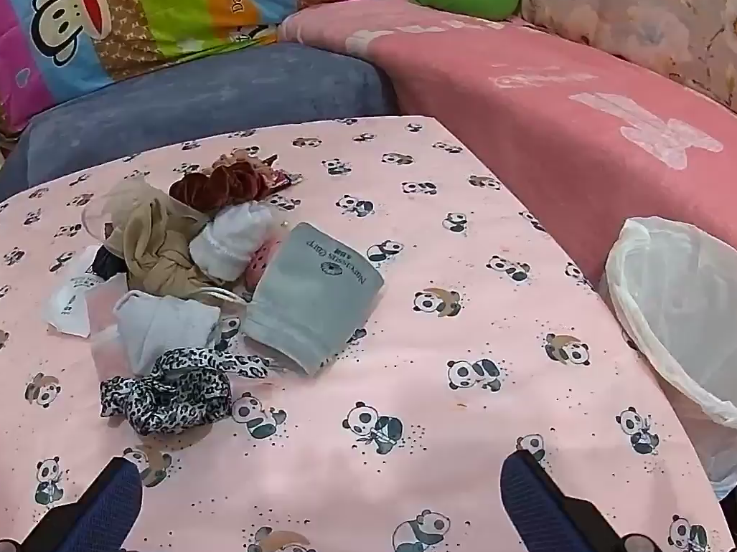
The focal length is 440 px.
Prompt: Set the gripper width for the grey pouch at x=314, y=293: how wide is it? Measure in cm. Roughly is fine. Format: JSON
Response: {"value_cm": 7}

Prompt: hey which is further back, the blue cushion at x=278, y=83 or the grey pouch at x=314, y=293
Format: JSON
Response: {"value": "blue cushion"}

